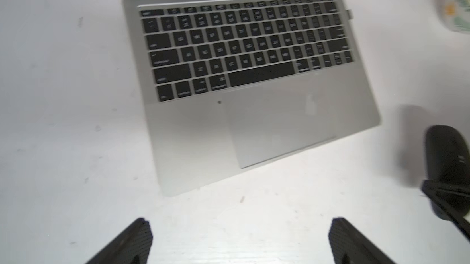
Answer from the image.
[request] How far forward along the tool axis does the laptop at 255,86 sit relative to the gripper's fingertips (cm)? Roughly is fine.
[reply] 17
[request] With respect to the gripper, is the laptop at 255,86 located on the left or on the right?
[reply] right
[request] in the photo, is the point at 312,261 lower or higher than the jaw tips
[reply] lower
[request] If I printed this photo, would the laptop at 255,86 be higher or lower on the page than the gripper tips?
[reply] higher
